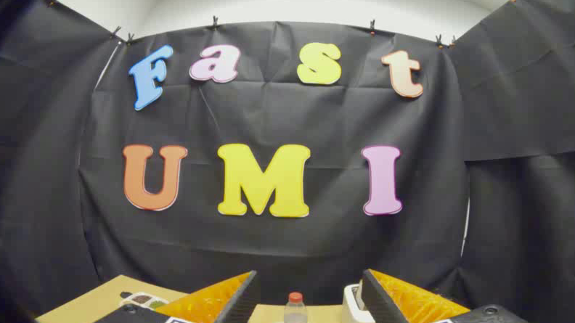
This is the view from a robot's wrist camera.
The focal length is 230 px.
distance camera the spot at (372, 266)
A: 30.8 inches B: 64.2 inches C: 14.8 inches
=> A: 30.8 inches
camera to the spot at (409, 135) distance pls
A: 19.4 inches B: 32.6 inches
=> B: 32.6 inches
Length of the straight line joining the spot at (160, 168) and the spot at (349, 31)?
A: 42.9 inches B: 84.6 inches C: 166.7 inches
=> A: 42.9 inches
